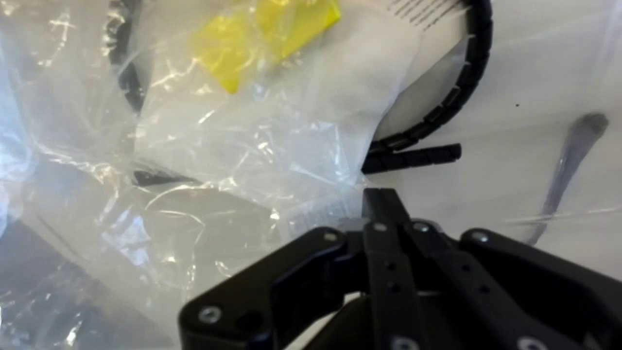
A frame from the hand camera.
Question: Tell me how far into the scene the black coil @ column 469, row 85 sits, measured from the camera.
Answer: It's roughly 18.7 cm from the lens.

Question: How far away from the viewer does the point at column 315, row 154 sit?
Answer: 20.2 cm from the camera.

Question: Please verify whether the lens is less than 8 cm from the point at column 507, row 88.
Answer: No.

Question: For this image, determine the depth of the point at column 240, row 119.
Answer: Close to 20.2 cm.

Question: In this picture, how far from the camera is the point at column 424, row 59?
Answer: About 18.7 cm from the camera.

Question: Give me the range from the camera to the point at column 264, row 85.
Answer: The camera is 19.3 cm from the point at column 264, row 85.

